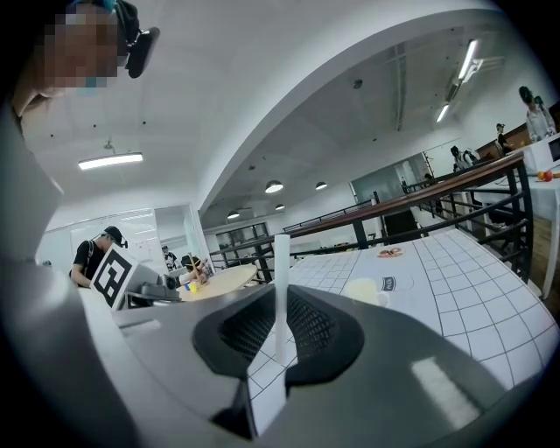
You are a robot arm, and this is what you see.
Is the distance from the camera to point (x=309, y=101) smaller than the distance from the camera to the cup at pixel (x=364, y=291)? No.
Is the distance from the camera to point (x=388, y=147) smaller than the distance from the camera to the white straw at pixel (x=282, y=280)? No.
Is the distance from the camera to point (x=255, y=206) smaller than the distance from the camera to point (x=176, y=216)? No.
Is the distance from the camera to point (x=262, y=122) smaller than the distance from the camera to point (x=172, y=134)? Yes.
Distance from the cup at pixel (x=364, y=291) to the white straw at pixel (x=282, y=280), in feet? Straight line: 0.9 ft.
